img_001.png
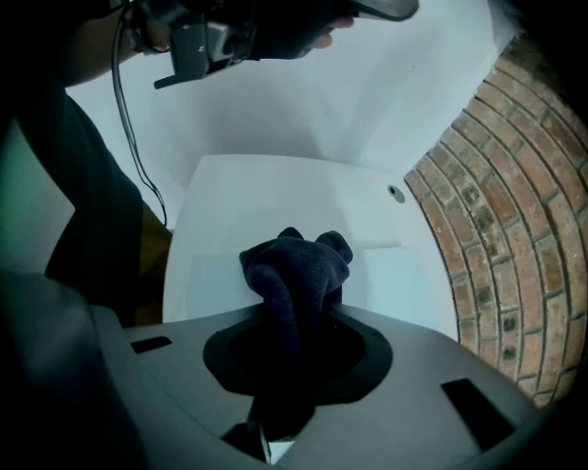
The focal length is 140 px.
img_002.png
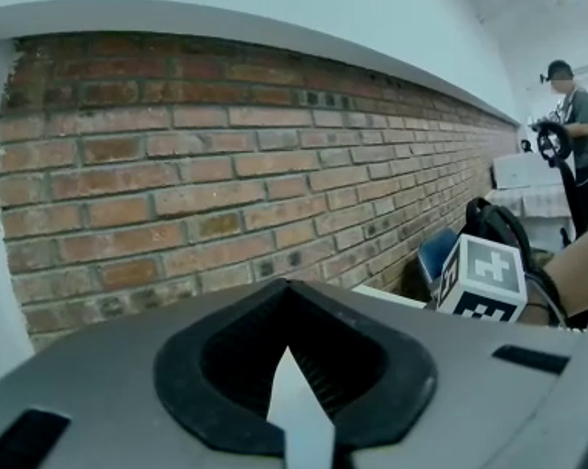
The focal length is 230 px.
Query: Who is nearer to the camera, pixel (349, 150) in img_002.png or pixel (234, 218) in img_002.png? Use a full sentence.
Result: Comparing pixel (349, 150) in img_002.png and pixel (234, 218) in img_002.png, the smaller distance from the camera belongs to pixel (234, 218) in img_002.png.
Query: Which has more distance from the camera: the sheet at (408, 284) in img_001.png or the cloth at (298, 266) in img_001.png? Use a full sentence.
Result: Comparing the sheet at (408, 284) in img_001.png and the cloth at (298, 266) in img_001.png, the more distant object is the sheet.
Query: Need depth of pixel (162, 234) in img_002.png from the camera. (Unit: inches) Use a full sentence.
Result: Pixel (162, 234) in img_002.png is at a depth of 16.2 inches.
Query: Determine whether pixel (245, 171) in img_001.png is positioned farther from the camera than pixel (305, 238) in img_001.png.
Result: Yes.
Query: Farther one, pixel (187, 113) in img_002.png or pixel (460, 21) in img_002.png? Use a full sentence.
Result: From the camera's viewpoint, the farther of pixel (187, 113) in img_002.png and pixel (460, 21) in img_002.png is pixel (460, 21) in img_002.png.
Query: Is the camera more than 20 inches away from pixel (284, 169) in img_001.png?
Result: No.
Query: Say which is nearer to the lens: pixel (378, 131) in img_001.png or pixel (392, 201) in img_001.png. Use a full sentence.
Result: Measured from the camera, the closer of pixel (378, 131) in img_001.png and pixel (392, 201) in img_001.png is pixel (378, 131) in img_001.png.
